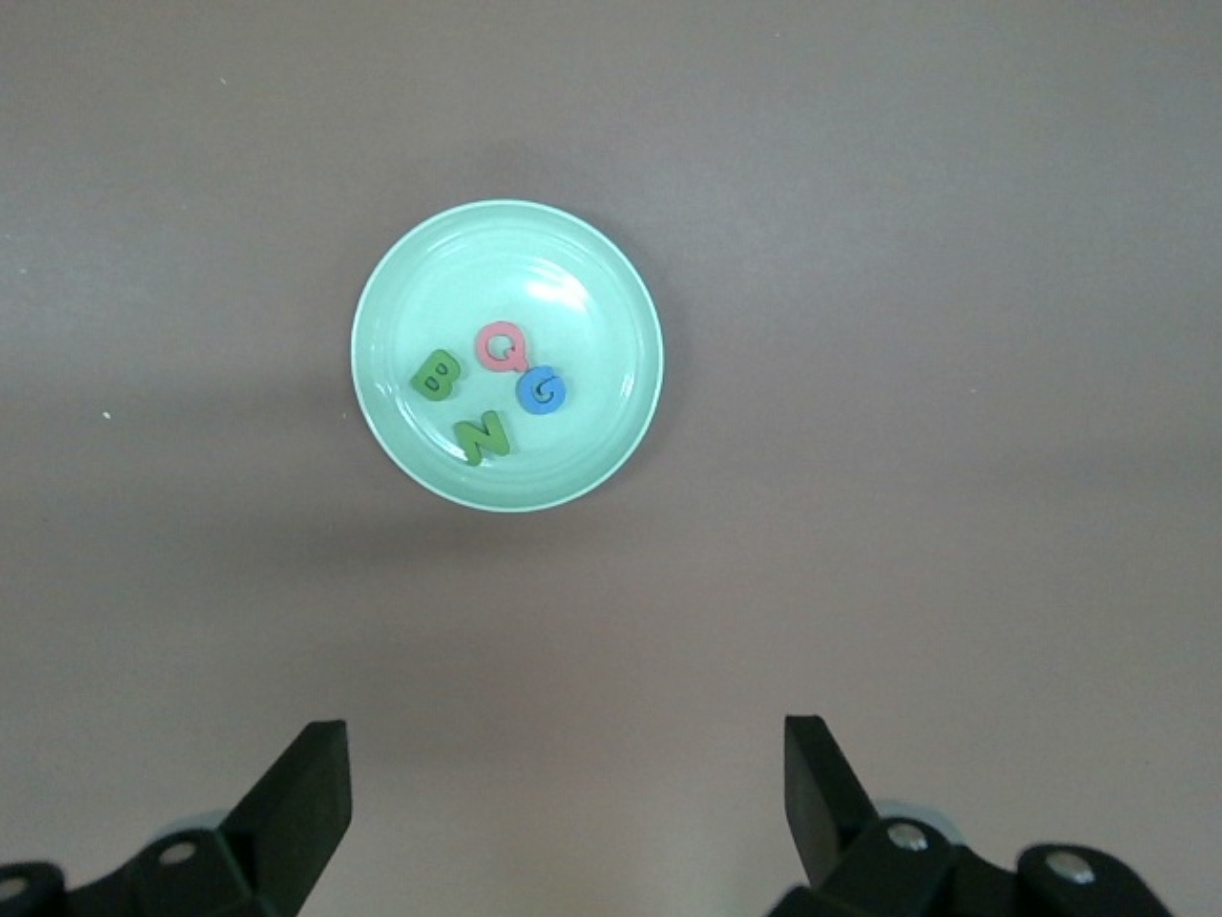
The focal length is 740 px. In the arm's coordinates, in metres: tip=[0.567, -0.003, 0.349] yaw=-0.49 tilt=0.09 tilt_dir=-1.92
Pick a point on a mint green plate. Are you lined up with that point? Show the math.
Mint green plate: pixel (503, 428)
Going straight down, the gripper lands at: (587, 444)
Offset right in the image ≈ -0.057 m
Offset up in the image ≈ 0.011 m
Image right, in the arm's axes = (cos(yaw), sin(yaw)) = (cos(-0.49), sin(-0.49)) = (0.882, -0.471)
Image up, in the arm's axes = (-sin(yaw), cos(yaw)) = (0.471, 0.882)
Move = offset right · image right + offset up · image up = -0.057 · (0.882, -0.471) + 0.011 · (0.471, 0.882) = (-0.045, 0.037) m
New position = tip + move = (0.567, -0.003) + (-0.045, 0.037) = (0.522, 0.034) m
Distance to move = √((-0.045)² + 0.037²) = 0.058 m
Lined up (within 0.02 m)? 0.058 ≥ 0.02, so no
